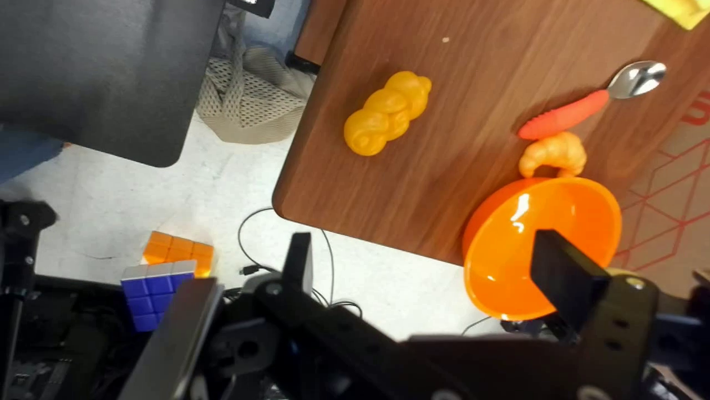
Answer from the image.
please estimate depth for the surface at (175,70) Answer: 32.2 cm, roughly.
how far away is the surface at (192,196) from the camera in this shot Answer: Approximately 115.1 cm.
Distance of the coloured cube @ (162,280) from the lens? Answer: 107.2 cm, roughly.
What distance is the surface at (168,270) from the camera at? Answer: Roughly 109.3 cm.
